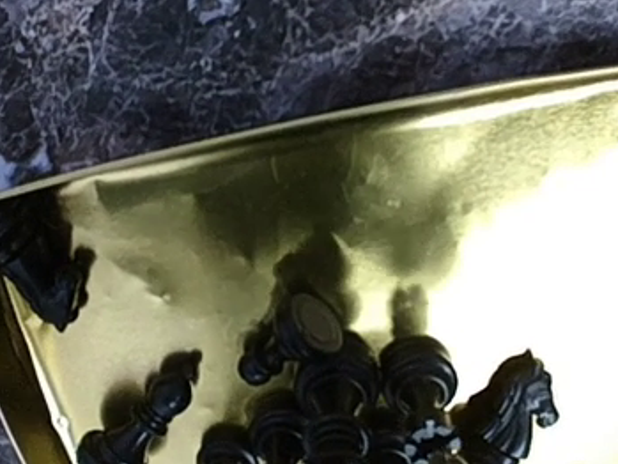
Q: Is the spot at pixel x=399, y=441 located more distant from the camera compared to the spot at pixel x=140, y=342?
A: Yes
B: No
A: B
Q: Depth of the spot at pixel x=46, y=340 minus depth of the spot at pixel x=231, y=29?
A: 2.2 in
B: 0.9 in
C: 1.4 in
A: B
Q: Given 7.7 in, is the spot at pixel x=397, y=450 nearer the camera than that?
A: Yes
B: No
A: A
Q: How far does the spot at pixel x=298, y=16 lie from the point of view of this shot?
A: 2.4 in
B: 1.3 in
C: 4.5 in
D: 0.7 in
A: C
Q: Along the viewing direction, how far away is the spot at pixel x=273, y=433?
A: 8.2 in
B: 5.3 in
A: B
Q: Now find how far the spot at pixel x=231, y=29 is from the spot at pixel x=140, y=342.
A: 2.9 in
B: 1.4 in
C: 6.2 in
A: A
Q: What's the spatial distance between the spot at pixel x=298, y=16 and the spot at pixel x=399, y=441?
A: 3.4 in
B: 2.1 in
A: A
